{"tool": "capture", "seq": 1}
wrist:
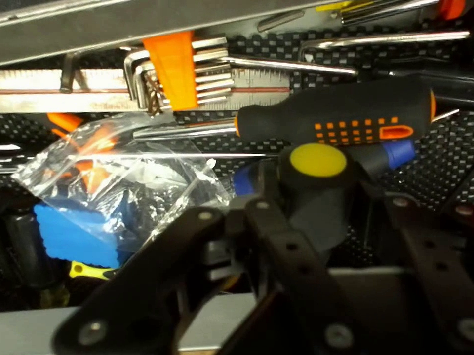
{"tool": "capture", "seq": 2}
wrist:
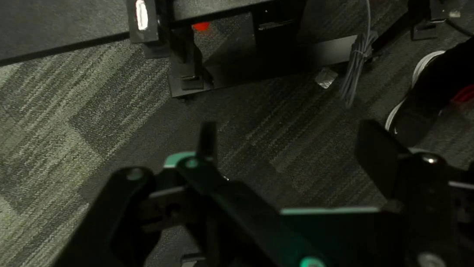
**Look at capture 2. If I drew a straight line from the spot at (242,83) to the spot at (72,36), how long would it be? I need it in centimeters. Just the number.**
69.3

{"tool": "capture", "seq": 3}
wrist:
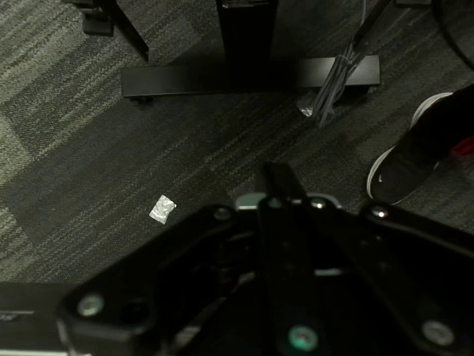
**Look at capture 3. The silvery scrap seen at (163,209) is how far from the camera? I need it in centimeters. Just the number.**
94.5

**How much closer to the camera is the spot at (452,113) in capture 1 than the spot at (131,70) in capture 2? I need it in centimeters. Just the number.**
81.0

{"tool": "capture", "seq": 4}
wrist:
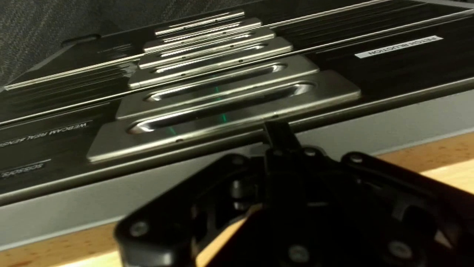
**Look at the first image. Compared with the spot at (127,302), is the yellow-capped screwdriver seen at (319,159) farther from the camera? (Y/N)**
Y

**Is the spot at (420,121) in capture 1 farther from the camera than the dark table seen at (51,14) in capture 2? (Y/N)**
N

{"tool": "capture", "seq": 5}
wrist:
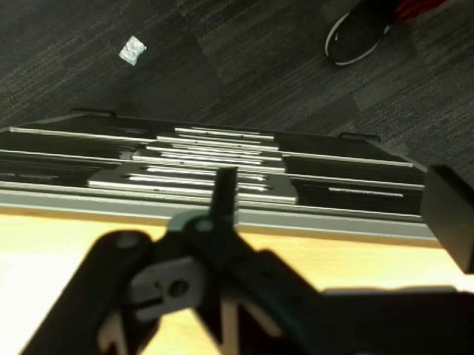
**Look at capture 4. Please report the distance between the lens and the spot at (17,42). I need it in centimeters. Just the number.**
86.6

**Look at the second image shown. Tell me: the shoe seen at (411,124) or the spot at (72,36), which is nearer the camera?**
spot at (72,36)

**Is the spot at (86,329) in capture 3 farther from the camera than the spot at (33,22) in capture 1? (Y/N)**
N

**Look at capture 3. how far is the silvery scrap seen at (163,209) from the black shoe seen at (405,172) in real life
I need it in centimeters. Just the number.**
60.6

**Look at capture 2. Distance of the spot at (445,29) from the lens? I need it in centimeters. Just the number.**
92.2

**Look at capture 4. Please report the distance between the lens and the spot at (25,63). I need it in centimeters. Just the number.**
90.2

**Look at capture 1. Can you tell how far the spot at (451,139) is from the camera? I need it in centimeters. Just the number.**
22.3

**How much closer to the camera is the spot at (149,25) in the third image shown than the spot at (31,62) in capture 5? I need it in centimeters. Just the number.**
26.8

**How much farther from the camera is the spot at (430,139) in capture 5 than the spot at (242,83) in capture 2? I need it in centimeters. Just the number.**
28.3

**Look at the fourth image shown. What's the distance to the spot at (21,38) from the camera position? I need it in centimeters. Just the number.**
86.3

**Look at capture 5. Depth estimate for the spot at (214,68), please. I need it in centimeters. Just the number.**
119.1

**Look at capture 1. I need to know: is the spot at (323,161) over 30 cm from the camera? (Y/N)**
N

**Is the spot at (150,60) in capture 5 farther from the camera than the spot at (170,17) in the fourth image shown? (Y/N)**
Y

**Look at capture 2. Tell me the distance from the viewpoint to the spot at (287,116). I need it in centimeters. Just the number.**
97.5

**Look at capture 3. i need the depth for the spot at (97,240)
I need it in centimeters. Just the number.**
95.4

